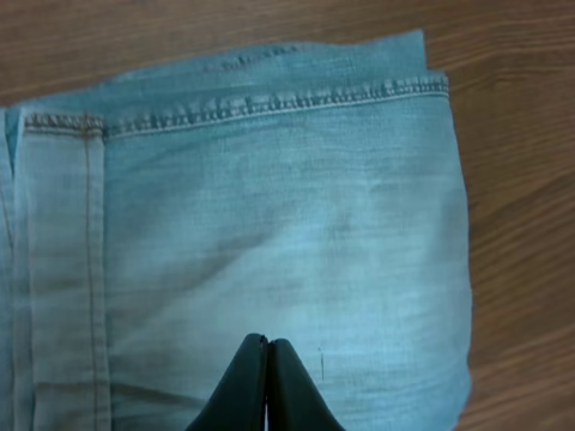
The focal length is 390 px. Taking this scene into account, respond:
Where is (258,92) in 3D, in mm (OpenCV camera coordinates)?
(-15, -64, 202)

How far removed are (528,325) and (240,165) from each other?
0.884 feet

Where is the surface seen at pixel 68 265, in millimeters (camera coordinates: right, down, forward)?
(-104, 24, 180)

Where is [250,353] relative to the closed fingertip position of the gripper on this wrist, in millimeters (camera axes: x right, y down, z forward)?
(-2, -5, -15)

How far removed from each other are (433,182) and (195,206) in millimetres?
128

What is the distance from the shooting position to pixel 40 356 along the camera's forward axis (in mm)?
173

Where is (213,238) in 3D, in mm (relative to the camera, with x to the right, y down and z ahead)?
(-37, 12, 192)

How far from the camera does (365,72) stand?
21.7cm

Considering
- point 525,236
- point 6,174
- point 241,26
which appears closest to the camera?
point 6,174

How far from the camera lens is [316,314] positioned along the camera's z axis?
0.193 m

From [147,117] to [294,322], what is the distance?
0.124 metres

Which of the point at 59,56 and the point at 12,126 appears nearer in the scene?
the point at 12,126

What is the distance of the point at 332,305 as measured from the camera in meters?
0.194

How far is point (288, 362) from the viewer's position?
76mm

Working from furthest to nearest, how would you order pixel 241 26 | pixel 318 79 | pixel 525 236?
pixel 525 236
pixel 241 26
pixel 318 79

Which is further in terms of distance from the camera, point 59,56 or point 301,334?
point 59,56

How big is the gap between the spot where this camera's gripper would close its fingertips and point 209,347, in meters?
0.105

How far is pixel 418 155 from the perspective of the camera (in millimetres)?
215

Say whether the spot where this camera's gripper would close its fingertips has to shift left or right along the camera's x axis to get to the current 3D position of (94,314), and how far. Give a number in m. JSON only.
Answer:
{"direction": "left", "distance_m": 0.088}

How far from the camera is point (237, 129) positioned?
19.5 cm

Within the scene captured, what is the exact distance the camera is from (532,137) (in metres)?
0.310

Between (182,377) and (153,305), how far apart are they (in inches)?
1.48

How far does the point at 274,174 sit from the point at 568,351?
0.301 meters

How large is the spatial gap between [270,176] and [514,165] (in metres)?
0.215

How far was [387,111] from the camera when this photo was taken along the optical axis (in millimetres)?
212

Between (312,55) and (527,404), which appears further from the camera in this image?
(527,404)

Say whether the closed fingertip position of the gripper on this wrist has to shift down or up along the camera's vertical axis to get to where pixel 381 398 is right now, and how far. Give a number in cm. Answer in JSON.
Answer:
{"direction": "down", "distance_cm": 5.9}
